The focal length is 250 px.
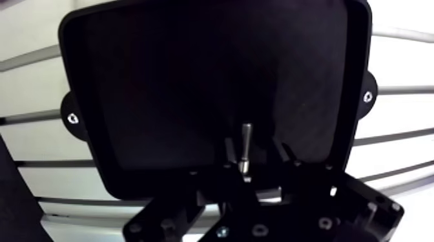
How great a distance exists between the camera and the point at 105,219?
0.767 ft

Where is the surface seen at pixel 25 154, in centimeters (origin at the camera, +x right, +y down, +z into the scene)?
(-17.6, 3.0, 19.1)

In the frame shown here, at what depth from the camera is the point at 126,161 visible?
0.621 feet

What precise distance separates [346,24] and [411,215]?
0.969 feet

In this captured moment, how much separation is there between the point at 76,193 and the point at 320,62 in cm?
24.3

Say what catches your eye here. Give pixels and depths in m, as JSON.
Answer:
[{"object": "black tray", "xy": [162, 77], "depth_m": 0.155}]

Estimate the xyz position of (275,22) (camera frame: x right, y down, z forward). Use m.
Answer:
(0.042, -0.062, 0.139)

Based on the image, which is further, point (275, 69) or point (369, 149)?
point (369, 149)

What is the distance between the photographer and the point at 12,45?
0.142 metres

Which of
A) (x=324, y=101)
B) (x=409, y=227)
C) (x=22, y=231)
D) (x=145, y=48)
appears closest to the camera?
(x=145, y=48)

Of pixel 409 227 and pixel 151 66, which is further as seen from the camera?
pixel 409 227

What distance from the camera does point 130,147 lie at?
0.183m

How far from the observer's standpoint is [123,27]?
136 mm

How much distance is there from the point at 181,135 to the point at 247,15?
94 millimetres

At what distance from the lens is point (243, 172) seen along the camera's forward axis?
0.183 m

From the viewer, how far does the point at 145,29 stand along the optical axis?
0.138m

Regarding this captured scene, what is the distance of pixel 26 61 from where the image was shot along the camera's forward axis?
0.154m

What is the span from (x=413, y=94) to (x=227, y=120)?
179mm
